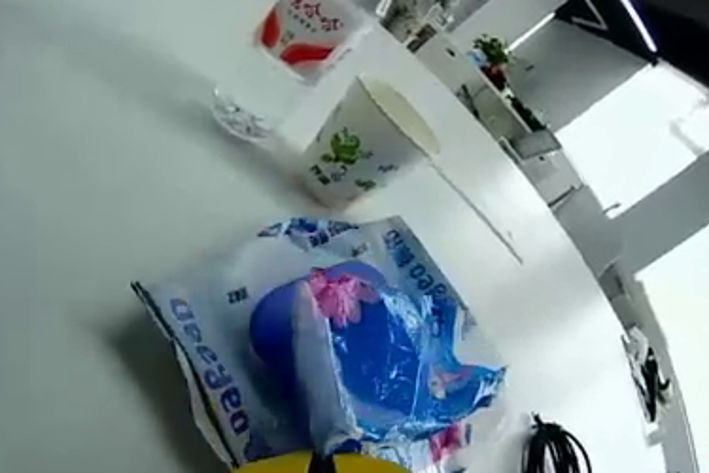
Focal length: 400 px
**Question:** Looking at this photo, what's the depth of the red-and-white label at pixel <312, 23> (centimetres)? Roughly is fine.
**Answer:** 19 centimetres

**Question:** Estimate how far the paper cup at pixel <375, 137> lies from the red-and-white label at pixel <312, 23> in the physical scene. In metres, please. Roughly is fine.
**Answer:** 0.08 metres

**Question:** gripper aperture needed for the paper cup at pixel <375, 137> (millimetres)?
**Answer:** 59 millimetres

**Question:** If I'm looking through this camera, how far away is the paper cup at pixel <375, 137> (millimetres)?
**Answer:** 225 millimetres

